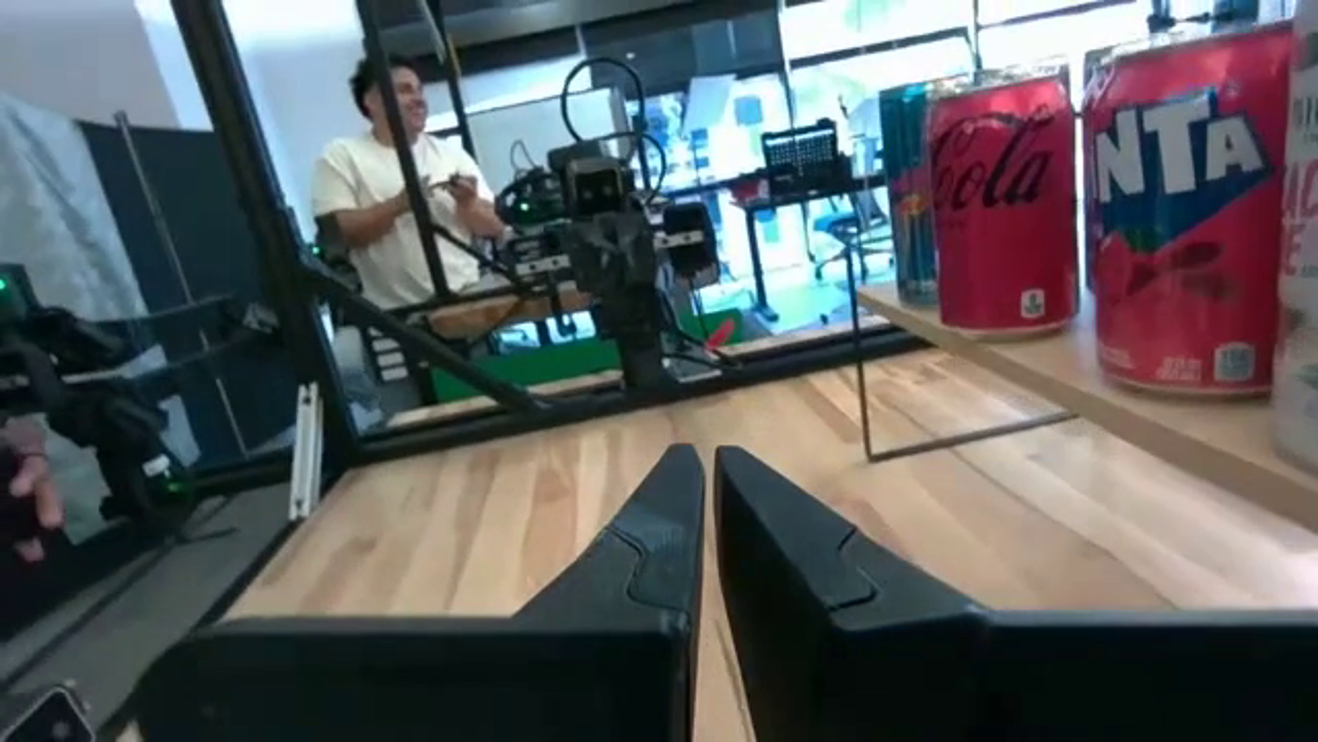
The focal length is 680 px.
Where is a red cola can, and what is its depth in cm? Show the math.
Location: (999, 112)
Endpoints: (996, 73), (1015, 334)
Size in pixels = √((1015 - 996)² + (334 - 73)²) = 262 px
Real size ≈ 12.3 cm
Distance = focal length · real size / size in pixels = 680 · 12.3 / 262 = 31.9 cm
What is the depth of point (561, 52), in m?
4.167
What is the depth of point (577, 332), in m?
1.854
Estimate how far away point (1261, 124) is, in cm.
20.1
